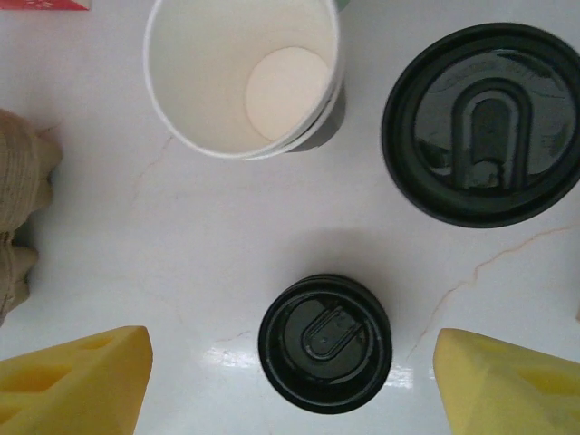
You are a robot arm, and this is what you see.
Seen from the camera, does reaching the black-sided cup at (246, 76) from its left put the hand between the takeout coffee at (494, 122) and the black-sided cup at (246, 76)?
no
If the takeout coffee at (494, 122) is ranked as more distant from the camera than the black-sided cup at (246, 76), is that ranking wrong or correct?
wrong
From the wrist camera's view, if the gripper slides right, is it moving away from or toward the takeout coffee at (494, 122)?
toward
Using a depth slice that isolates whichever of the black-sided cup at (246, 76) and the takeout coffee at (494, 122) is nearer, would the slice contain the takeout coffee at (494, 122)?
yes
